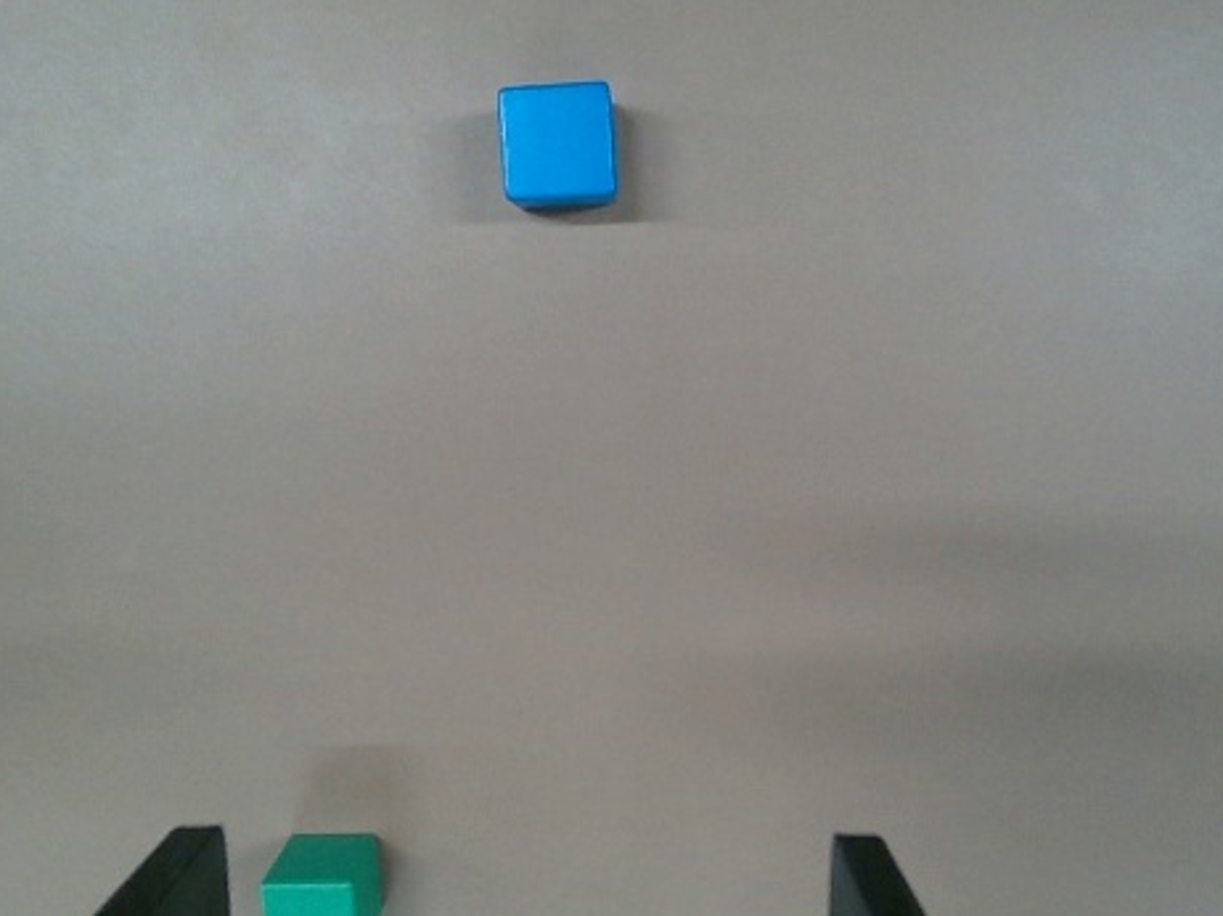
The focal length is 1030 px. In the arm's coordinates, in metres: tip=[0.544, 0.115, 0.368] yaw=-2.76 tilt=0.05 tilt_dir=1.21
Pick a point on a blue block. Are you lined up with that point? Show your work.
Blue block: pixel (557, 125)
Spot straight below the gripper: (605, 489)
Gap right in the picture: about -0.019 m
Gap up in the picture: about 0.173 m
Picture right, in the arm's axes = (cos(yaw), sin(yaw)) = (cos(-2.76), sin(-2.76)) = (-0.928, -0.372)
Picture up, in the arm's axes = (-sin(yaw), cos(yaw)) = (0.372, -0.928)
Move = gap right * picture right + gap up * picture up = -0.019 * (-0.928, -0.372) + 0.173 * (0.372, -0.928) = (0.082, -0.153) m
Goal = tip + move = (0.544, 0.115) + (0.082, -0.153) = (0.626, -0.038) m
Distance to move = sqrt(0.082^2 + (-0.153)^2) = 0.174 m
Lined up (within 0.02 m)? 0.174 >= 0.02, so no
